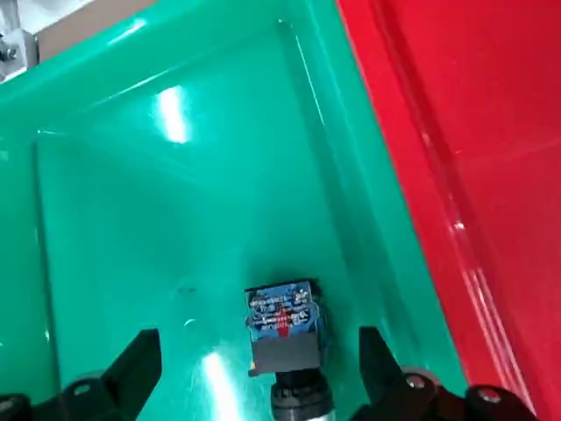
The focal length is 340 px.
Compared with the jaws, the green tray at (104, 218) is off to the left.
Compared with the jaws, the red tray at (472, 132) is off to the right.
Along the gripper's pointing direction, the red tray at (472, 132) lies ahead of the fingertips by 1.1 inches.
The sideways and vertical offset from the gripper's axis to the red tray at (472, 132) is 4.2 inches to the right and 3.6 inches up.
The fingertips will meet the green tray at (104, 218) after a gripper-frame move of 4.4 inches to the left, 1.6 inches up and 3.1 inches forward.
